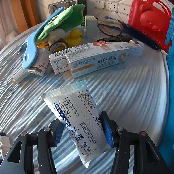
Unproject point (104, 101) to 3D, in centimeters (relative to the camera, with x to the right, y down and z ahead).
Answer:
(3.0, 2.4, 13.9)

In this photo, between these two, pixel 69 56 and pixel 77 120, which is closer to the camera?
pixel 77 120

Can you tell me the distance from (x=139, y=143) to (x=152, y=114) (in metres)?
0.110

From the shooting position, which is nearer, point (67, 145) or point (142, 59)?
point (67, 145)

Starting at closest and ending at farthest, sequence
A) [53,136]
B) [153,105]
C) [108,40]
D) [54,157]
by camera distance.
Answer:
[53,136] < [54,157] < [153,105] < [108,40]

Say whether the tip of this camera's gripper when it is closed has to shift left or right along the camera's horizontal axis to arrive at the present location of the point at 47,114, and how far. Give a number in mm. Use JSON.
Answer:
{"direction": "left", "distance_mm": 64}

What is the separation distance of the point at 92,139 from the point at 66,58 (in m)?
0.140

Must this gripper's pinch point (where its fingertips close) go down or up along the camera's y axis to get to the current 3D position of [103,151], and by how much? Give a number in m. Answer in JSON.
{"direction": "down", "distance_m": 0.040}

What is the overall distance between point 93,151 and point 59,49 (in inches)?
9.40

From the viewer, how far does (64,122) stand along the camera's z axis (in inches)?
3.35

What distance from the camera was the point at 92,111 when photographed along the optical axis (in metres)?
0.102

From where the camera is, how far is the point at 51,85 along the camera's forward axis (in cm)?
15.7

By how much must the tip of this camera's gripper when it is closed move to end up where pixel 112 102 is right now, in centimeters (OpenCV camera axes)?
(4.9, -1.6, 1.0)

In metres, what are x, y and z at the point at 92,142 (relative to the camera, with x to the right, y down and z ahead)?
(0.007, 0.067, 0.083)

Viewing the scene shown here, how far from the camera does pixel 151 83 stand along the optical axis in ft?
0.526

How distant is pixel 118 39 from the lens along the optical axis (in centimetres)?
21.4

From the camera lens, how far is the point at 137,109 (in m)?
0.129

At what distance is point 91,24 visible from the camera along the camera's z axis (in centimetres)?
21.1

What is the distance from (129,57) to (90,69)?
134 mm

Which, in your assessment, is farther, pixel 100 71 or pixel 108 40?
pixel 108 40

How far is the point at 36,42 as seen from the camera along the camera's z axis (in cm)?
16.8

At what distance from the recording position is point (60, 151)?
93mm

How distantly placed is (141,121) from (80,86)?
0.417 ft

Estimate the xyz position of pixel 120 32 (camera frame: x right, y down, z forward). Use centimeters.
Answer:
(12.6, -20.4, 23.7)

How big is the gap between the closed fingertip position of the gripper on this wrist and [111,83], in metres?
0.079

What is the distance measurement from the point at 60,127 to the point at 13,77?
185 mm

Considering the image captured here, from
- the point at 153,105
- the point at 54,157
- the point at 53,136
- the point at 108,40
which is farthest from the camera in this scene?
the point at 108,40
